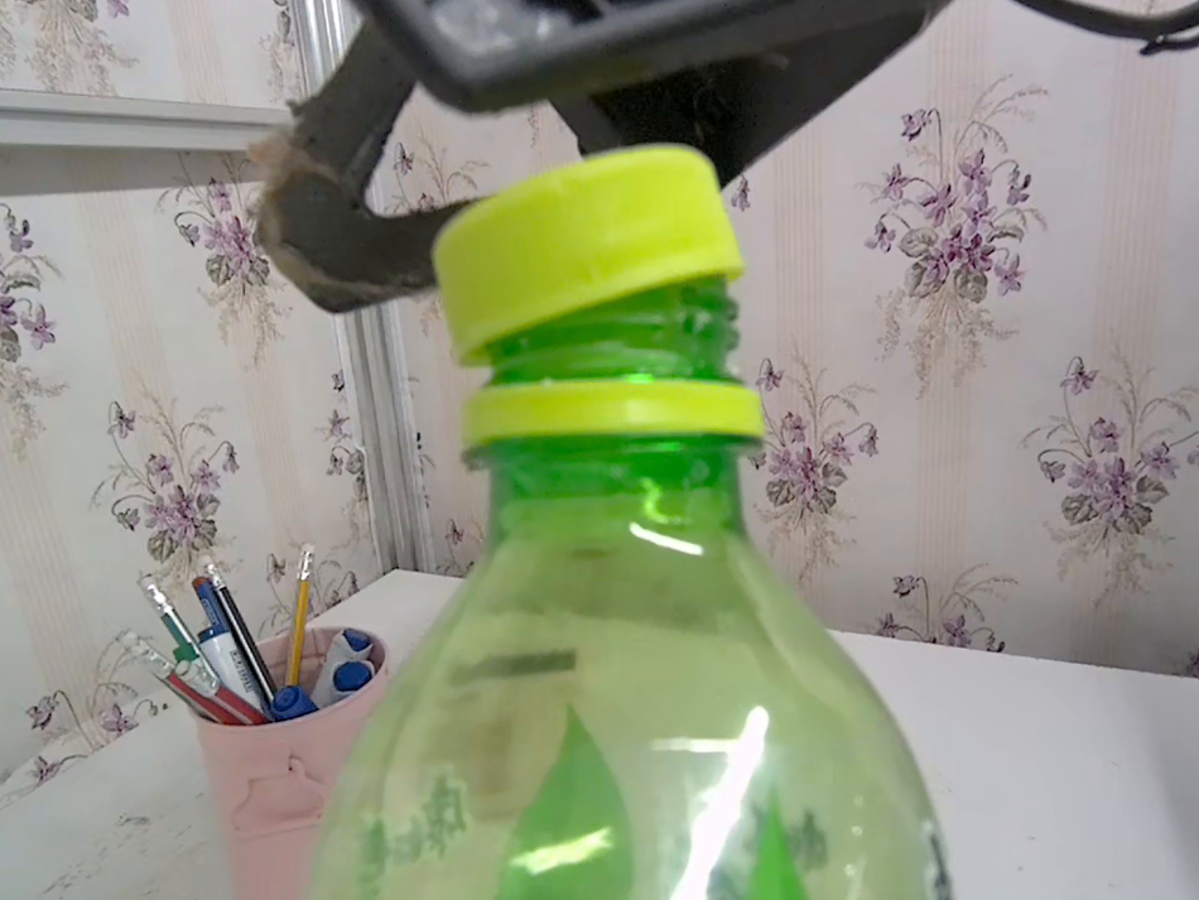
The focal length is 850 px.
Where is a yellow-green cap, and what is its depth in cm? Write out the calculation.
Location: (619, 224)
Opposite edges: (441, 293), (720, 198)
Apparent size = √((720 - 441)² + (293 - 198)²) = 295 px
True size ≈ 2.7 cm
Distance = focal length × true size / apparent size = 850 × 2.7 / 295 = 7.8 cm
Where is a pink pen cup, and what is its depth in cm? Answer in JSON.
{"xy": [274, 766], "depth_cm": 38.0}
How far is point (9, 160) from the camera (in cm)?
55.0
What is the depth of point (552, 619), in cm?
7.3
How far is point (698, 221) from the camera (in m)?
0.075
